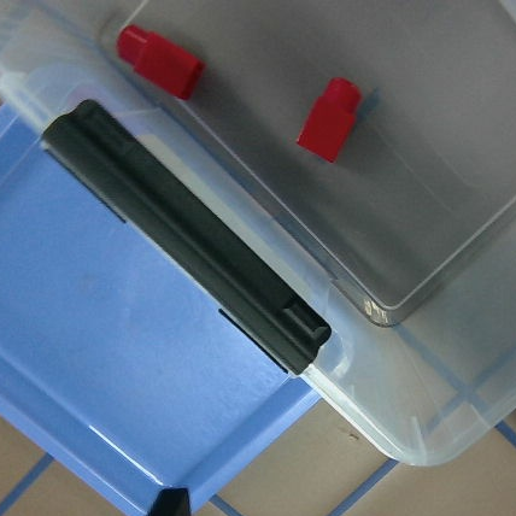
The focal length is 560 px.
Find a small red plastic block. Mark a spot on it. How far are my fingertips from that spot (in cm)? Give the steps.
Where the fingertips would meet: pixel (364, 492), depth ≈ 16.0 cm
Small red plastic block: pixel (164, 63), depth ≈ 39.2 cm
Ahead = object depth - fingertip depth = 39.2 - 16.0 = 23.2 cm
Right of the fingertips ≈ -12.4 cm
Down from the fingertips ≈ -21.7 cm
Straight-line distance = sqrt(ahead^2 + right^2 + down^2) = sqrt(23.2^2 + (-12.4)^2 + (-21.7)^2) = 34.1 cm
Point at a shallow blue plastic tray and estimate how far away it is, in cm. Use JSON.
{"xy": [68, 322], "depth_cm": 47.9}
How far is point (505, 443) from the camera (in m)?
0.519
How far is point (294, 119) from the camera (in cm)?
43.7
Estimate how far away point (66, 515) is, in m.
0.529
